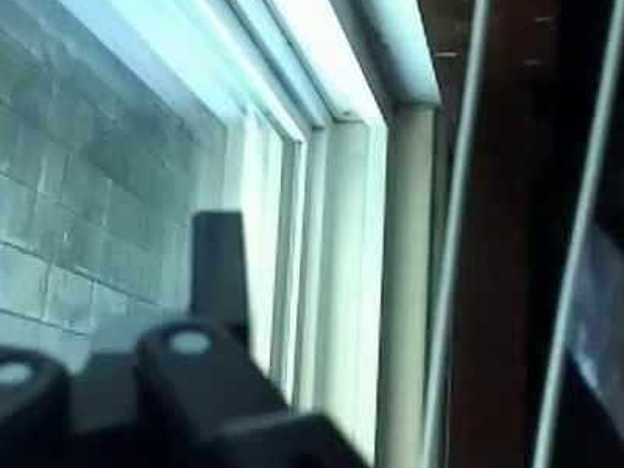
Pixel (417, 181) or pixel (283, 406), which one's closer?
Pixel (283, 406) is closer to the camera.
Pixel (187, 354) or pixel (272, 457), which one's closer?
Pixel (272, 457) is closer to the camera.
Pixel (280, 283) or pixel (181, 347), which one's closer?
Pixel (181, 347) is closer to the camera.
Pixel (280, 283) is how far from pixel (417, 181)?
Just about 13 cm.
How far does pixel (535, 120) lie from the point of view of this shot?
I'd say 68 cm.
